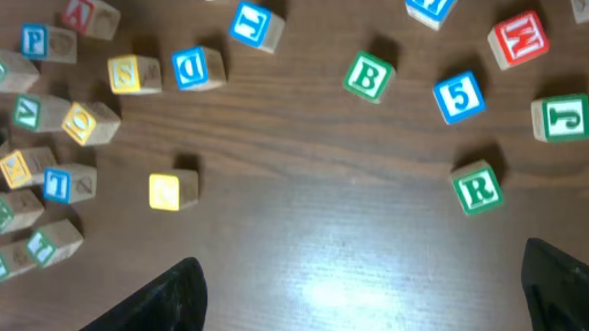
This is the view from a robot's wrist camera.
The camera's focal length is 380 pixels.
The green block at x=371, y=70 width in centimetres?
3
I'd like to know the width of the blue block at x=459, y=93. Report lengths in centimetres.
3
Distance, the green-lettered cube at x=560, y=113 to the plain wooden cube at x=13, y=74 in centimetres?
49
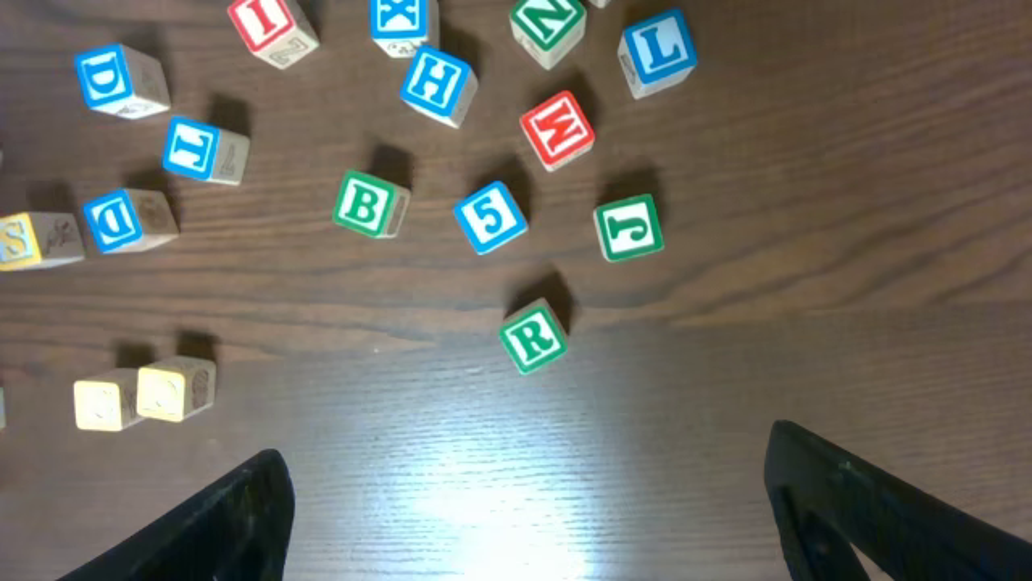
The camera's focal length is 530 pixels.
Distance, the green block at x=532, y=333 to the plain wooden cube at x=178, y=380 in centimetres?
21
